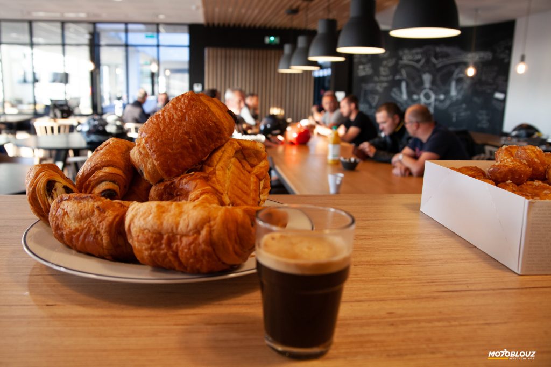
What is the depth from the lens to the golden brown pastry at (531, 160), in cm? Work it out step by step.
Edge pixels: (516, 158), (550, 158)
Physical size across the view ≈ 8.2 cm
Apparent size = 550 - 516 = 34 px
Focal length ≈ 450 px
Depth = focal length * physical size / apparent size = 450 * 8.2 / 34 = 108.5 cm
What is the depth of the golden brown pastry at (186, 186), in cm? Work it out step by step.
Edge pixels: (149, 192), (222, 196)
Physical size across the view ≈ 14.1 cm
Apparent size = sqrt((222 - 149)^2 + (196 - 192)^2) = 73 px
Depth = focal length * physical size / apparent size = 450 * 14.1 / 73 = 86.9 cm
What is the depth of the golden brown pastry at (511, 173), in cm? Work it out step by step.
Edge pixels: (487, 170), (531, 172)
Physical size across the view ≈ 10.2 cm
Apparent size = sqrt((531 - 487)^2 + (172 - 170)^2) = 44 px
Depth = focal length * physical size / apparent size = 450 * 10.2 / 44 = 104.3 cm
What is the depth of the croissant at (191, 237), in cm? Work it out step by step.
Edge pixels: (124, 231), (254, 242)
Physical size across the view ≈ 19.1 cm
Apparent size = sqrt((254 - 124)^2 + (242 - 231)^2) = 130 px
Depth = focal length * physical size / apparent size = 450 * 19.1 / 130 = 66.1 cm
